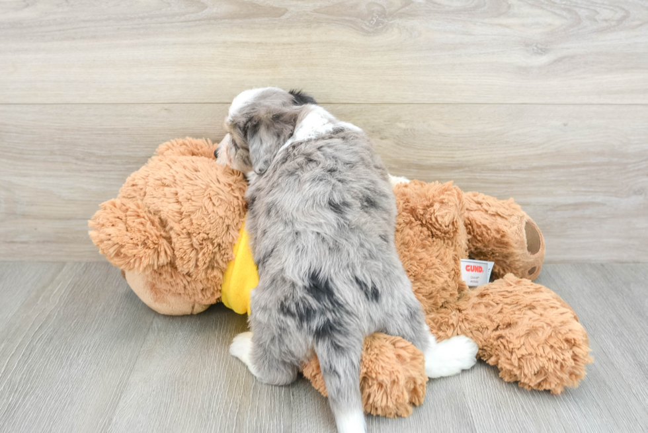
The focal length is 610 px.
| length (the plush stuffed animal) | 50.0 centimeters |
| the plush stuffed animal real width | 22.5 centimeters |
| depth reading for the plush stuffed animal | 61.5 centimeters |
